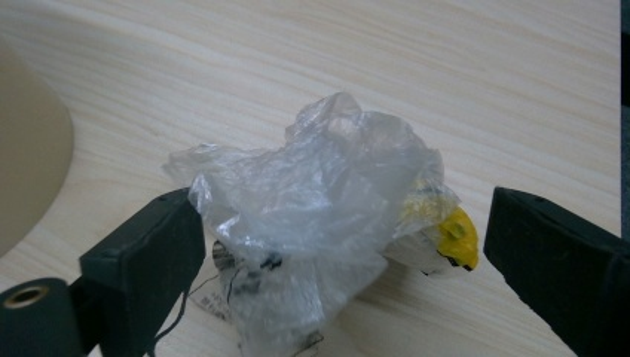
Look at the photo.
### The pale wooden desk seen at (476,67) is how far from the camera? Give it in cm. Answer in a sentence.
The pale wooden desk seen at (476,67) sits 21.0 centimeters from the camera.

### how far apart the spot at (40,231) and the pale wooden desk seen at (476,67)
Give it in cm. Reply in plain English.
Straight-line distance, the spot at (40,231) to the pale wooden desk seen at (476,67): 26.2 centimeters.

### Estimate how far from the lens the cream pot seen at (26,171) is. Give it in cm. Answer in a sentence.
In camera coordinates, the cream pot seen at (26,171) has a depth of 14.1 centimeters.

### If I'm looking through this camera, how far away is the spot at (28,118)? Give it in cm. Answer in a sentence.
The spot at (28,118) sits 14.1 centimeters from the camera.

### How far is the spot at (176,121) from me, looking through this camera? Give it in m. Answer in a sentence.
The distance from the camera to the spot at (176,121) is 0.181 meters.

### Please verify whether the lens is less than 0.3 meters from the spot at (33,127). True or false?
true

